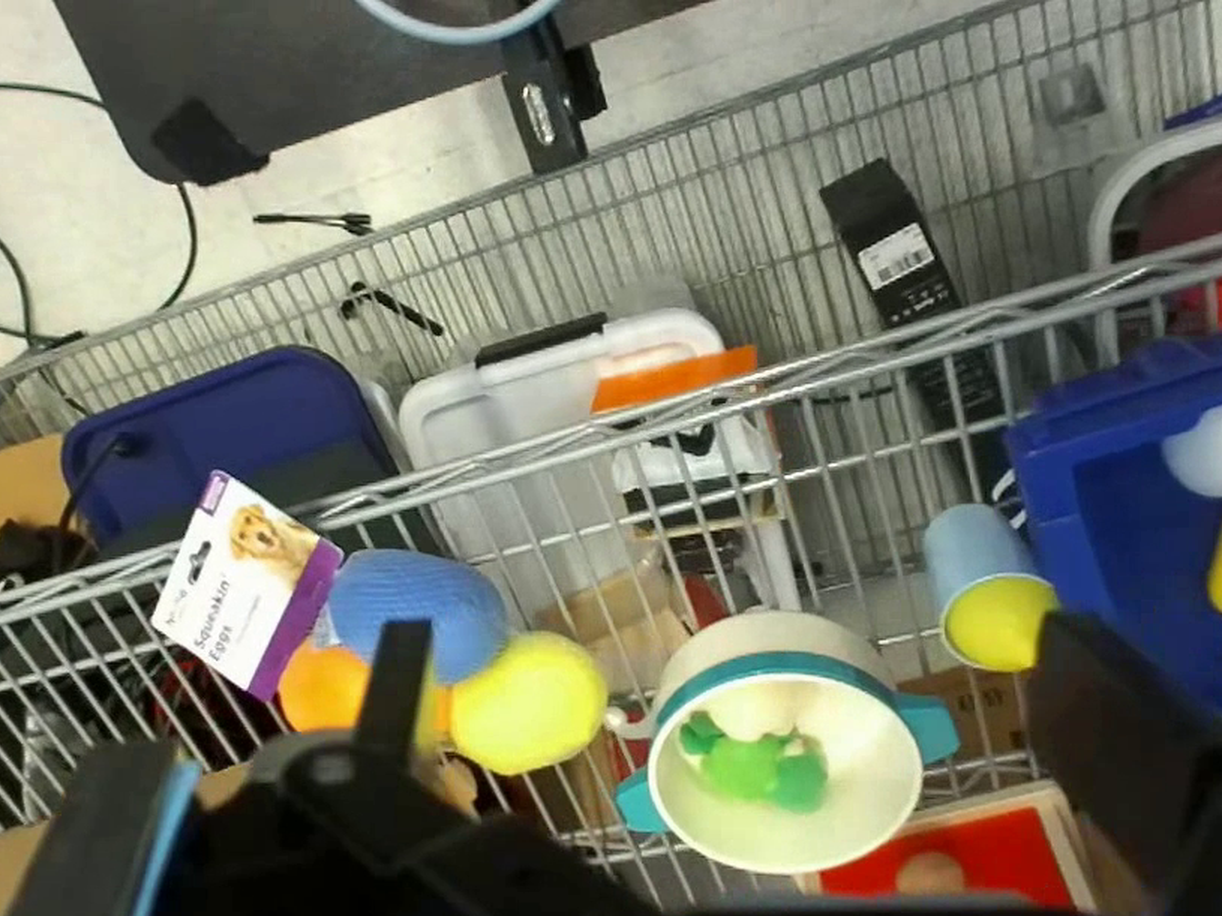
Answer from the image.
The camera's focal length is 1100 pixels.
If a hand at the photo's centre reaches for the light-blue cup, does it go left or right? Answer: right
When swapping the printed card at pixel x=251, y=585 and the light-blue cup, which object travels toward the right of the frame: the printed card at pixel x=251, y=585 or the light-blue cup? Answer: the printed card
